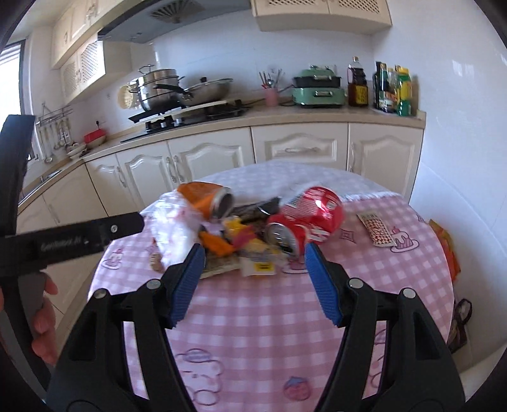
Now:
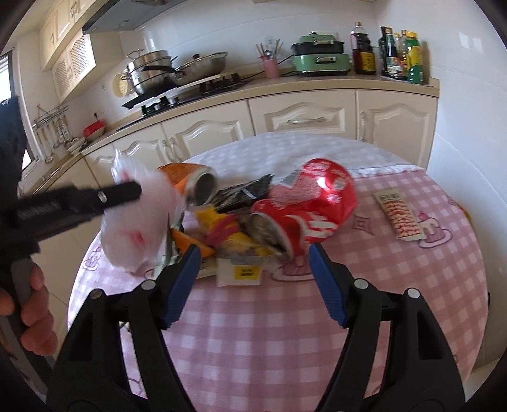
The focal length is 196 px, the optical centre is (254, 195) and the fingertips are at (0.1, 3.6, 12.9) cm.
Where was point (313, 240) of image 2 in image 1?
[313, 242]
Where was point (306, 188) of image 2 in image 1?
[307, 208]
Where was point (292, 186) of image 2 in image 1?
[296, 206]
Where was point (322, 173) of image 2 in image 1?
[318, 197]
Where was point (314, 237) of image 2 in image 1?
[314, 240]
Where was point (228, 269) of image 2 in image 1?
[249, 264]
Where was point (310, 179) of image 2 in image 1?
[310, 202]
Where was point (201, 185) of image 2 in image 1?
[222, 202]
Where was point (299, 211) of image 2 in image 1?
[305, 222]
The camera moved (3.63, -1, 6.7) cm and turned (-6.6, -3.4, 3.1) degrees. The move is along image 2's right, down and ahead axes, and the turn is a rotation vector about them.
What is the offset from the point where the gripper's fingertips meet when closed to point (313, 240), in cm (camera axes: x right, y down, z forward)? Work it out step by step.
Match in image 1: (313, 242)
Lens distortion: small
Without the rotation = (313, 242) rotated by (6.6, 3.4, -3.1) degrees = (326, 216)
Parallax in y = 216 - 240 = -24 px
Pixels from centre = 216 - 195 = 21 px
Depth = (focal length * move down - pixels from centre * move ahead) / parallax = (196 * (-1) - 21 * 6.7) / (-24) = (-196 - 140.7) / (-24) = -336.7 / (-24) = 14.0 cm
Right of the camera ~ 4.4 cm
Down from the camera ~ 3.4 cm
From the fingertips = (right, down, depth) - fingertips = (4.4, 3.4, 14.0) - (0.1, 3.6, 12.9) = (4.3, -0.2, 1.1) cm
Between the fingers? maybe
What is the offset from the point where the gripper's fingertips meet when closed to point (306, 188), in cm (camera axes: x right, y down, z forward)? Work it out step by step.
Match in image 1: (307, 208)
Lens distortion: small
Without the rotation = (307, 208) rotated by (6.6, 3.4, -3.1) degrees = (320, 182)
Parallax in x = 320 - 306 = 14 px
Pixels from centre = 320 - 254 = 66 px
Depth = (focal length * move right - pixels from centre * move ahead) / parallax = (196 * 3.63 - 66 * 6.7) / 14 = (711.48 - 442.2) / 14 = 269.28 / 14 = 19.2 cm
Right of the camera = (x - centre x) * depth / focal length = (306 - 254) * 19.2 / 196 = 5.1 cm
Down from the camera = (y - centre y) * depth / focal length = (188 - 195) * 19.2 / 196 = -0.7 cm
From the fingertips = (right, down, depth) - fingertips = (5.1, -0.7, 19.2) - (0.1, 3.6, 12.9) = (5.0, -4.3, 6.3) cm
Between the fingers? no
